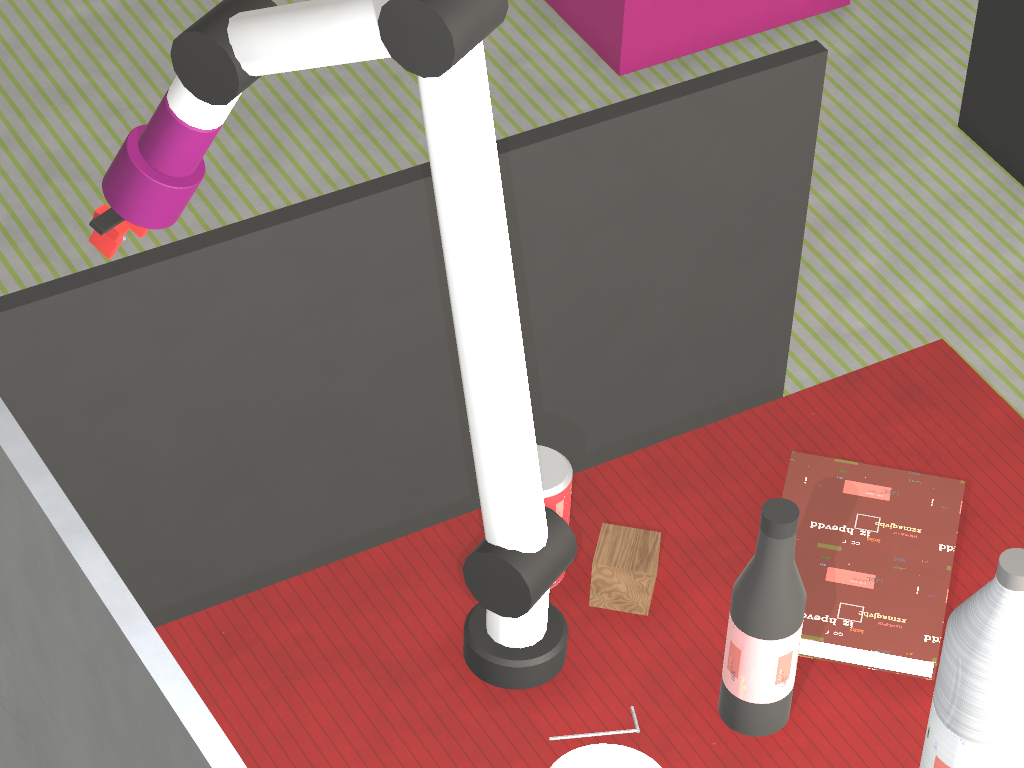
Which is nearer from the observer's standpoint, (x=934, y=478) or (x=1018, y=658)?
(x=1018, y=658)

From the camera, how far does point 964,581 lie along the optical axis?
2.75 meters

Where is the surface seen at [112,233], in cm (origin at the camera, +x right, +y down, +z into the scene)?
(-32.9, -12.4, 258.3)

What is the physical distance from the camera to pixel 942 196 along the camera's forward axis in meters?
4.49

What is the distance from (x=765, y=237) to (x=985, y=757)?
0.88 m

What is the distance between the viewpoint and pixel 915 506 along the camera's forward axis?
2789 mm

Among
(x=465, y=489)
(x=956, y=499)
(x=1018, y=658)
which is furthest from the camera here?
(x=465, y=489)

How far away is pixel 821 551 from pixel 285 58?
683 millimetres

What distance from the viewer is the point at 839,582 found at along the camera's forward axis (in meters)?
2.71

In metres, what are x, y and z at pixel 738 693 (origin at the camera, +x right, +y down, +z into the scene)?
(0.186, 0.255, 2.579)

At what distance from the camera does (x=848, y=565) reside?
272.9cm

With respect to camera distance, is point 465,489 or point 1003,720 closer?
point 1003,720

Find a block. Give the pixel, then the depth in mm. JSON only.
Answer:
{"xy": [624, 569], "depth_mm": 2674}

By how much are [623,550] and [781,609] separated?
0.719 feet

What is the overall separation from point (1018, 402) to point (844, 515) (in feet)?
4.72

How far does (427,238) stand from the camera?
2.92 m

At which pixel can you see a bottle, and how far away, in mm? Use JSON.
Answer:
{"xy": [764, 629], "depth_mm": 2521}

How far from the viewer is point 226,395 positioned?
2905mm

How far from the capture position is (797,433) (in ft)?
9.48
